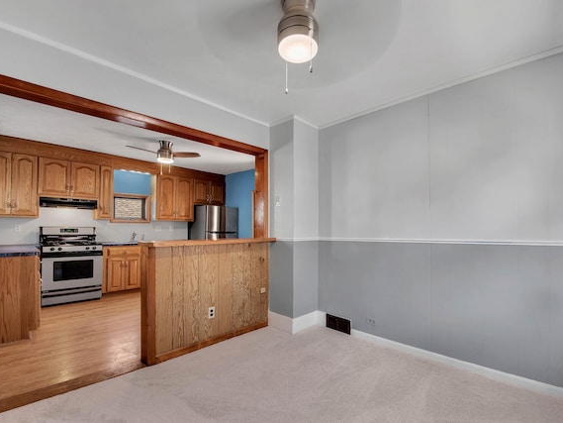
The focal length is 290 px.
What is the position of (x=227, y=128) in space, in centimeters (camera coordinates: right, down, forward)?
(-60, -91, 322)

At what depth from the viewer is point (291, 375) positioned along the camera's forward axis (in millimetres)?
2305

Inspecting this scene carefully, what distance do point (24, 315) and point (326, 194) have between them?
347 centimetres

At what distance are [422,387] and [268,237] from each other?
2118 millimetres

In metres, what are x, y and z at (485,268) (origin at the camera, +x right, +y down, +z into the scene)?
(1.66, 0.47, 2.33)

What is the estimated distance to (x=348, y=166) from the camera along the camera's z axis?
3.31 metres

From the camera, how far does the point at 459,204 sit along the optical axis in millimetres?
2483

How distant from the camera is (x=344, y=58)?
222 centimetres

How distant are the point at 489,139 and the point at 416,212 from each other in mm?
835

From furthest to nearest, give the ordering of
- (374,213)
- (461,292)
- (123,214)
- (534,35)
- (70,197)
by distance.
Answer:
(123,214)
(70,197)
(374,213)
(461,292)
(534,35)

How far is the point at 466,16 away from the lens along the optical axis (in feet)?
5.77

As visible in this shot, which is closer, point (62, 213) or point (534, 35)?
point (534, 35)

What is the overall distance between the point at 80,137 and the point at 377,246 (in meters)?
4.26

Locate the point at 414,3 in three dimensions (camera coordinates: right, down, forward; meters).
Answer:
(0.77, -1.20, 1.66)

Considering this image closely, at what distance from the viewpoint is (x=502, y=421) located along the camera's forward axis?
1749 millimetres

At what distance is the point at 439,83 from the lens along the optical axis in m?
2.57

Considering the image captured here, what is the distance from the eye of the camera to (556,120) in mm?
2065

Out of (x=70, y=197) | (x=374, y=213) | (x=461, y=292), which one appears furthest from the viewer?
(x=70, y=197)

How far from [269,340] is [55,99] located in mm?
2761

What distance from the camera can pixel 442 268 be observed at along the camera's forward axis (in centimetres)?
256

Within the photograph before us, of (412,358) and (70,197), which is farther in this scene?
(70,197)

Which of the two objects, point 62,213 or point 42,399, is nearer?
point 42,399

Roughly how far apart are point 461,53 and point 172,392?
324cm
